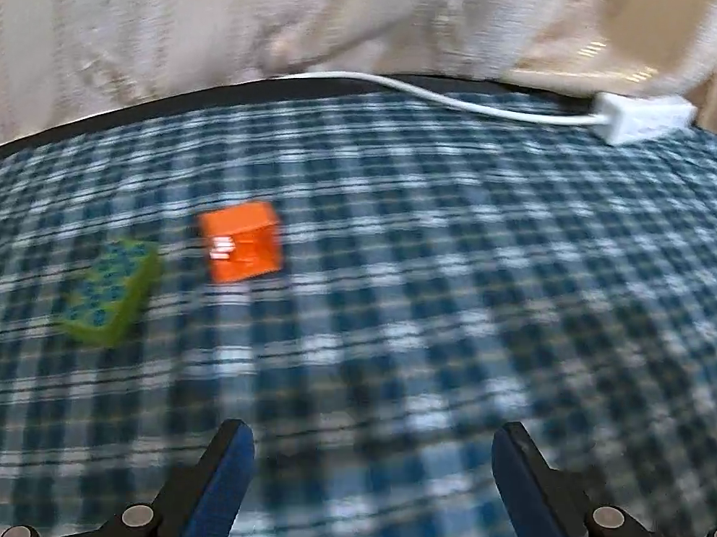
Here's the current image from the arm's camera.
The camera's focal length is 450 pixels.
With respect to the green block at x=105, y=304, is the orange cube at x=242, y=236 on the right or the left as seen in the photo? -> right
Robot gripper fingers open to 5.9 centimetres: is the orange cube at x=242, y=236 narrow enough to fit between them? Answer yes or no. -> yes
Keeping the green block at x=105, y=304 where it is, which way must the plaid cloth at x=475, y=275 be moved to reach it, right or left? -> left
